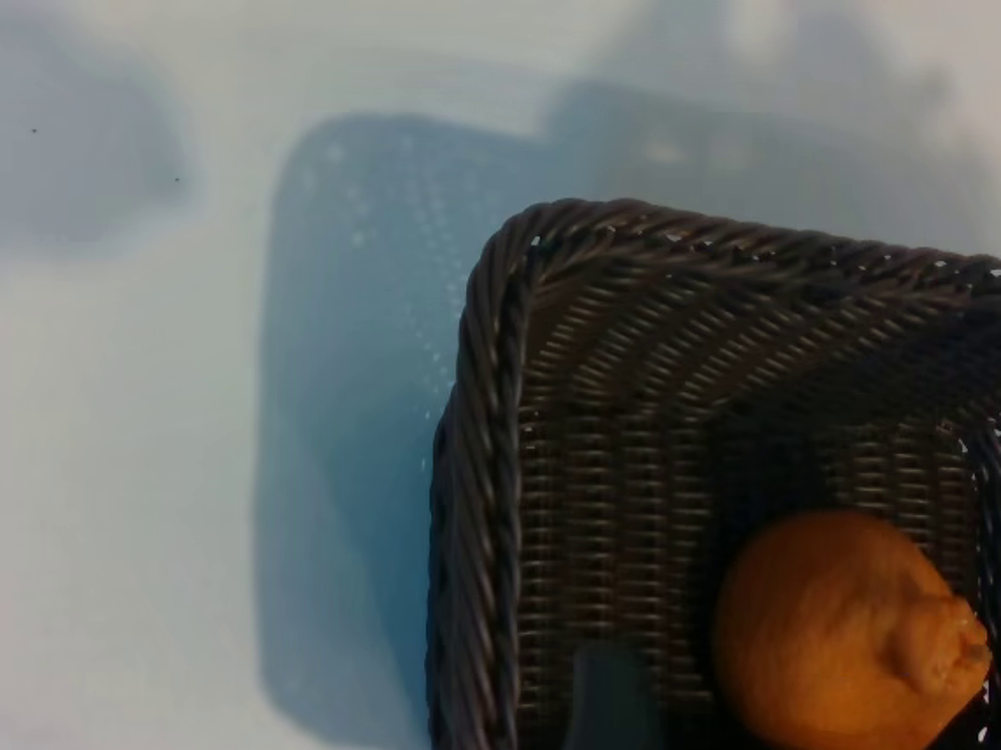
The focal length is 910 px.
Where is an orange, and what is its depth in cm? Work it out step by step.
Location: (847, 640)
Endpoints: (750, 732), (926, 556)
Apparent span = √((926 - 750)² + (732 - 556)²) = 249 px
Actual span ≈ 8.0 cm
Depth = focal length × actual span / apparent span = 910 × 8.0 / 249 = 29.2 cm
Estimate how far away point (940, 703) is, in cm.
28.0
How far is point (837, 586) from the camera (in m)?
0.285
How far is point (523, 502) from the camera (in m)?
0.299
